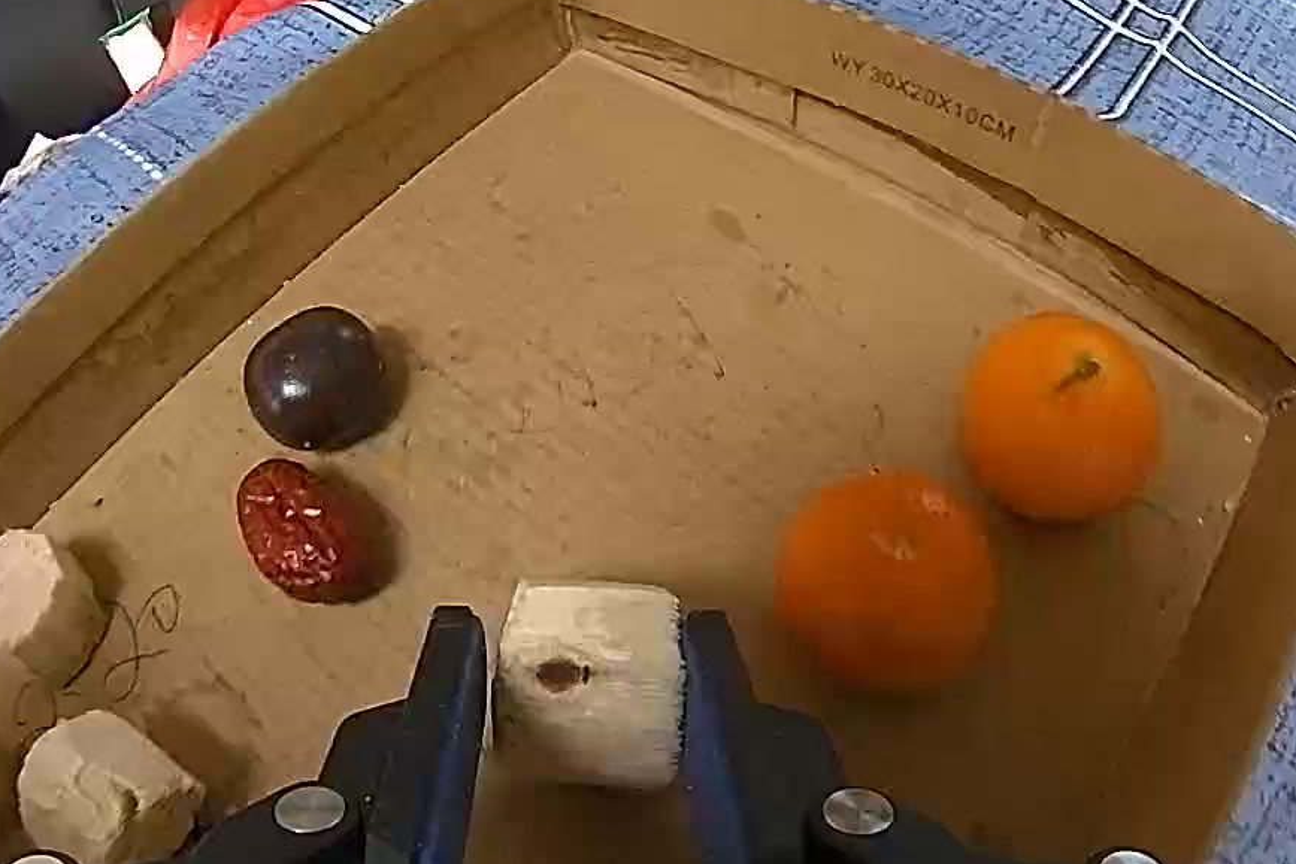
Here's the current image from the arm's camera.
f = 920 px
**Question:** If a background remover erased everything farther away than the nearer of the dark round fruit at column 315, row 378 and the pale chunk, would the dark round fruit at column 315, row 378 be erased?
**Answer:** yes

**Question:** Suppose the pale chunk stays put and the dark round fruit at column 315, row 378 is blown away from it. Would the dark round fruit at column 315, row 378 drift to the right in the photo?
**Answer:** no

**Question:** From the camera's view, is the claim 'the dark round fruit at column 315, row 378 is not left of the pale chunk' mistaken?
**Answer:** yes

